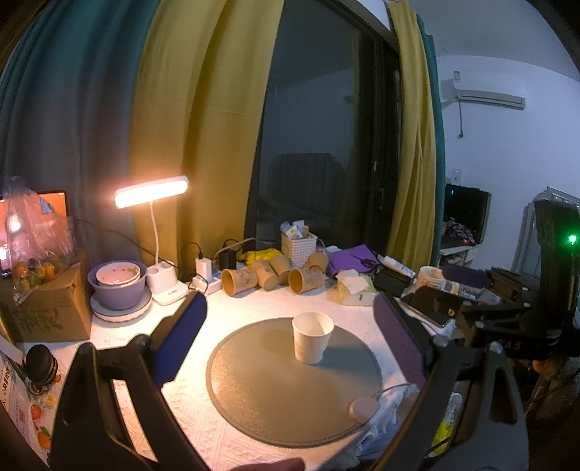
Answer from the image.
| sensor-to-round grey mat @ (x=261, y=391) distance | 0.29 m |
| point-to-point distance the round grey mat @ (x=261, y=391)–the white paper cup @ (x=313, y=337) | 0.13 m |
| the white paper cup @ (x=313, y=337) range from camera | 0.33 m |
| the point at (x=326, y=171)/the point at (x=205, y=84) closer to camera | The point at (x=205, y=84) |
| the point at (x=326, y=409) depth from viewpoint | 0.26 m |
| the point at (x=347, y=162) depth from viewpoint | 1.22 m |
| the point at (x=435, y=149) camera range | 1.06 m |
